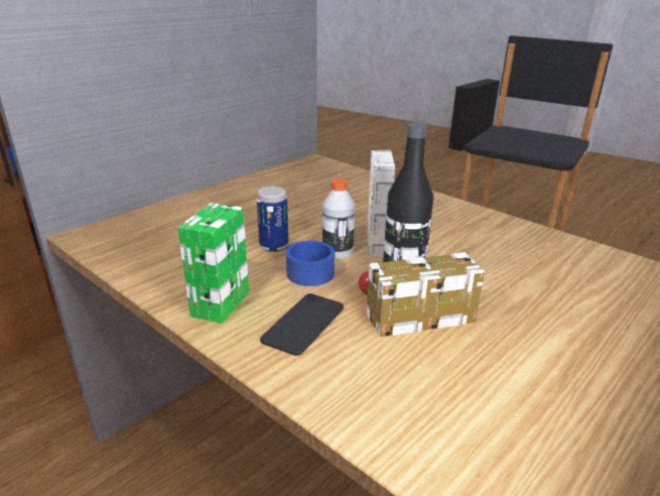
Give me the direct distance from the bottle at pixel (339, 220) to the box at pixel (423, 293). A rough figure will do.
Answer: ~0.27 meters
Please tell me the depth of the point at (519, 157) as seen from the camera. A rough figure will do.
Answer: ~2.15 meters
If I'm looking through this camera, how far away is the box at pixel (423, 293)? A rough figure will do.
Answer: ~0.83 meters
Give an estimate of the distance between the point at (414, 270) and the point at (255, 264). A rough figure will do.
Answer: ~0.35 meters
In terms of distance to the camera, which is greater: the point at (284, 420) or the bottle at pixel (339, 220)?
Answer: the bottle at pixel (339, 220)
